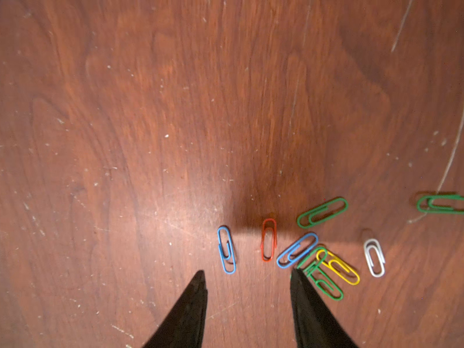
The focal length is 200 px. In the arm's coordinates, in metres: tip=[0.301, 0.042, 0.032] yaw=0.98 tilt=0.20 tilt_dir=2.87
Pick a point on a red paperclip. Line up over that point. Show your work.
Red paperclip: pixel (267, 220)
Where the gripper would land: (254, 249)
Gap right in the image ≈ 0.007 m
Gap up in the image ≈ 0.019 m
Image right, in the arm's axes = (cos(yaw), sin(yaw)) = (cos(0.98), sin(0.98)) = (0.557, 0.830)
Image up, in the arm's axes = (-sin(yaw), cos(yaw)) = (-0.830, 0.557)
Move = gap right × image right + gap up × image up = 0.007 × (0.557, 0.830) + 0.019 × (-0.830, 0.557) = (-0.012, 0.016) m
Target = tip + move = (0.301, 0.042) + (-0.012, 0.016) = (0.289, 0.058) m
Distance to move = √((-0.012)² + 0.016²) = 0.02000 m
Lined up before moving (within 0.02 m)? 0.02000 ≥ 0.02, so no
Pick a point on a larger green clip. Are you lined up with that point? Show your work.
Larger green clip: pixel (437, 209)
Where the gripper would land: (254, 249)
Gap right in the image ≈ 0.096 m
Gap up in the image ≈ 0.029 m
Image right, in the arm's axes = (cos(yaw), sin(yaw)) = (cos(0.98), sin(0.98)) = (0.557, 0.830)
Image up, in the arm's axes = (-sin(yaw), cos(yaw)) = (-0.830, 0.557)
Move = gap right × image right + gap up × image up = 0.096 × (0.557, 0.830) + 0.029 × (-0.830, 0.557) = (0.029, 0.096) m
Target = tip + move = (0.301, 0.042) + (0.029, 0.096) = (0.330, 0.138) m
Distance to move = √(0.029² + 0.096²) = 0.100 m
Lined up (within 0.02 m)? 0.100 ≥ 0.02, so no
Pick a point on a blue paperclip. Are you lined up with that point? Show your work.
Blue paperclip: pixel (292, 259)
Where the gripper would land: (254, 249)
Gap right in the image ≈ 0.022 m
Gap up in the image ≈ -0.003 m
Image right, in the arm's axes = (cos(yaw), sin(yaw)) = (cos(0.98), sin(0.98)) = (0.557, 0.830)
Image up, in the arm's axes = (-sin(yaw), cos(yaw)) = (-0.830, 0.557)
Move = gap right × image right + gap up × image up = 0.022 × (0.557, 0.830) + (-0.003) × (-0.830, 0.557) = (0.015, 0.017) m
Target = tip + move = (0.301, 0.042) + (0.015, 0.017) = (0.316, 0.059) m
Distance to move = √(0.015² + 0.017²) = 0.023 m
Lined up (within 0.02 m)? 0.023 ≥ 0.02, so no
